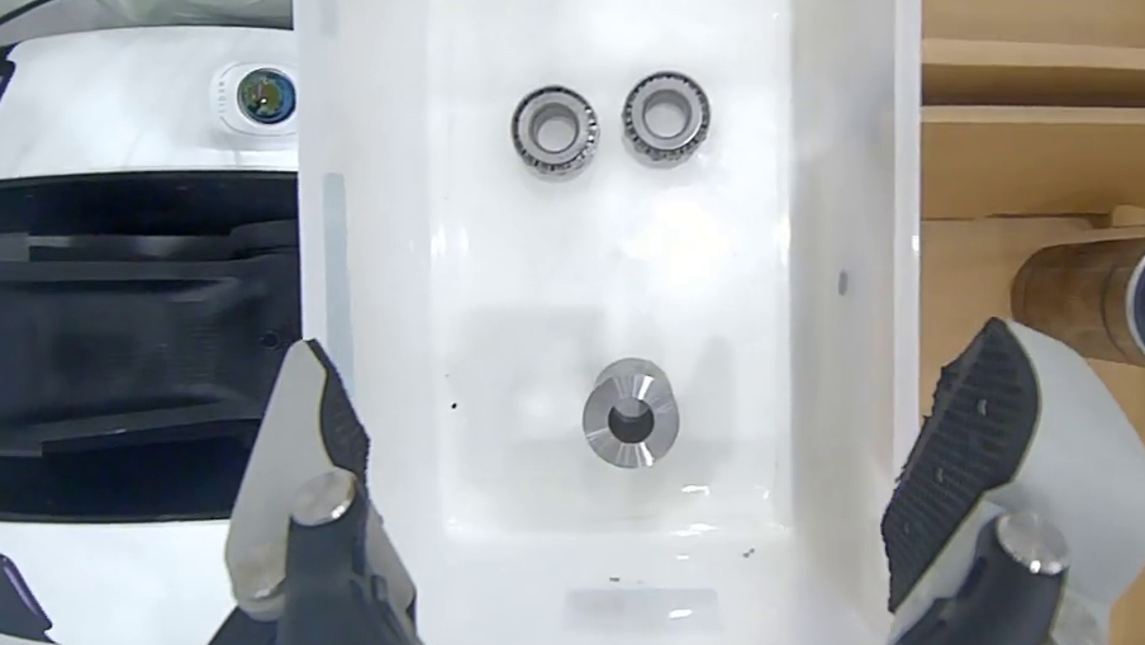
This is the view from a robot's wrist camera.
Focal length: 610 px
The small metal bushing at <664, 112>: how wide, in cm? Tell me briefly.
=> The breadth of the small metal bushing at <664, 112> is about 3.7 cm.
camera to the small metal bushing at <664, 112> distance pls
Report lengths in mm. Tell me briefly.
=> The small metal bushing at <664, 112> sits 273 mm from the camera.
